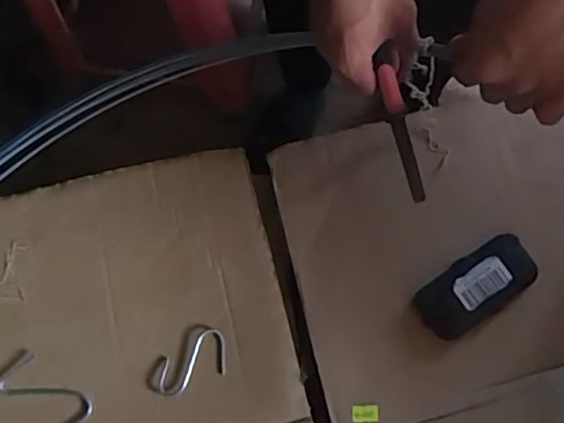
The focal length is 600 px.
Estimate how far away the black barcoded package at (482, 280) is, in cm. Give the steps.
Edges: (422, 322), (527, 252)
Real size ≈ 11.0 cm
Size in pixels = √((527 − 422)² + (322 − 252)²) = 126 px
Depth = focal length × real size / size in pixels = 600 × 11.0 / 126 = 52.4 cm
